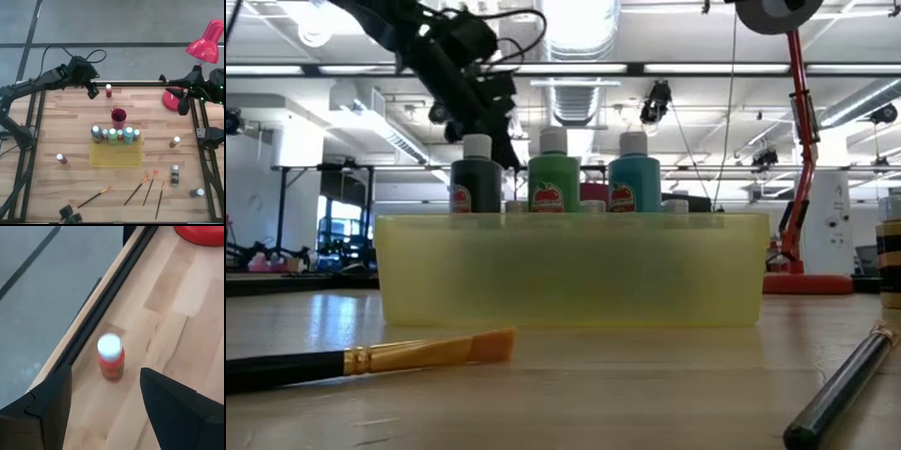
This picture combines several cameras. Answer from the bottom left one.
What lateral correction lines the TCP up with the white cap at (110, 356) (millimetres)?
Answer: About 13 millimetres to the right.
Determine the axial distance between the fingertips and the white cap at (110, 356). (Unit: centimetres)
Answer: About 10.1 centimetres, forward only.
